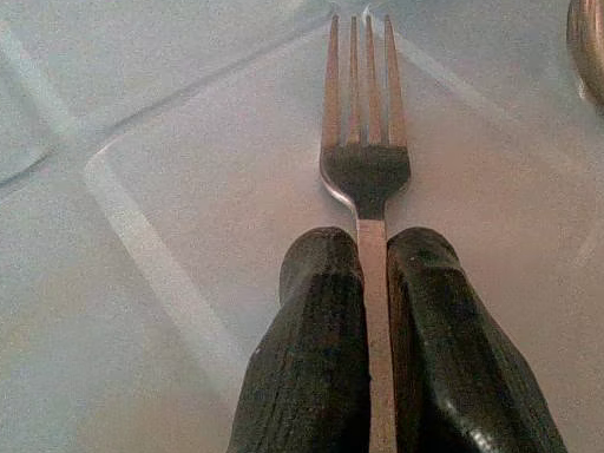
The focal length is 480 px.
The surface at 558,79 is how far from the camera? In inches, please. 5.8 in.
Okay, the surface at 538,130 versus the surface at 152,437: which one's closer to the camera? The surface at 152,437.
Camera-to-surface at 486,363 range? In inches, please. 2.4 in.
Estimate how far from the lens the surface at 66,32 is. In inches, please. 5.9 in.
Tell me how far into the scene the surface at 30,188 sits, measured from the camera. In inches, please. 4.8 in.
